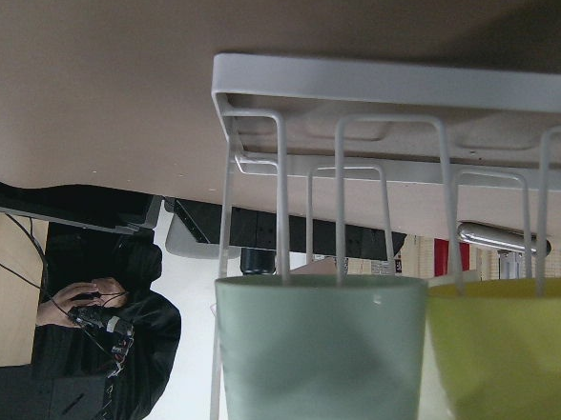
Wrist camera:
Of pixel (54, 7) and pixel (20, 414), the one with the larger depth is pixel (20, 414).
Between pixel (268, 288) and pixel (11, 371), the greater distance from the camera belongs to pixel (11, 371).
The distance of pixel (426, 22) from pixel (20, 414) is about 104 centimeters.
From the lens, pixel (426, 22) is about 13 centimeters away.
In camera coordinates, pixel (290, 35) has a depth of 15 centimeters.
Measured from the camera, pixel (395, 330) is 13 centimeters away.
